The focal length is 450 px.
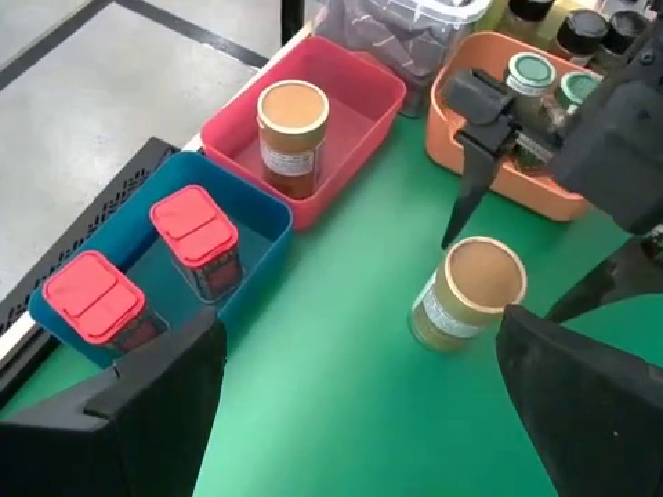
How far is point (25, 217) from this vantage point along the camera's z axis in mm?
1420

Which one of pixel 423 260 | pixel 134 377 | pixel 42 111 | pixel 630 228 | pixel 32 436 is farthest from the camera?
pixel 42 111

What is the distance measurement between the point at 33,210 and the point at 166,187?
1.320m

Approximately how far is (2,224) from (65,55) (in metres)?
0.776

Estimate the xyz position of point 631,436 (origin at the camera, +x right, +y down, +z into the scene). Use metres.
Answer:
(0.044, 0.028, 0.066)

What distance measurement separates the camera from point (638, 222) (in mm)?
189

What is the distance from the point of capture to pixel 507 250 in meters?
0.326

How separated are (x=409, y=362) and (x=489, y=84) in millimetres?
245

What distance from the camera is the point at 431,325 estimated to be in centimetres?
36.7

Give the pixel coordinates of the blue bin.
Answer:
[235, 207]

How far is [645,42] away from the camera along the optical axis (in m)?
0.206

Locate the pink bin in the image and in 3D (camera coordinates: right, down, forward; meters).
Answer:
(365, 83), at (0.036, -0.179, 0.487)

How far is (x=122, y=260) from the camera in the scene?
40.0 cm

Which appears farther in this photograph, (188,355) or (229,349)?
(229,349)

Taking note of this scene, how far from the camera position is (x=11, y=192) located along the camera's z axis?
1455 mm

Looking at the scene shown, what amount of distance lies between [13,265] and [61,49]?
966 millimetres

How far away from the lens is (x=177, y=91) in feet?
5.595

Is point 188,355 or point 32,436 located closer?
point 32,436

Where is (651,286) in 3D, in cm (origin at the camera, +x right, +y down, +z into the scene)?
(16.4, 2.0, 23.2)
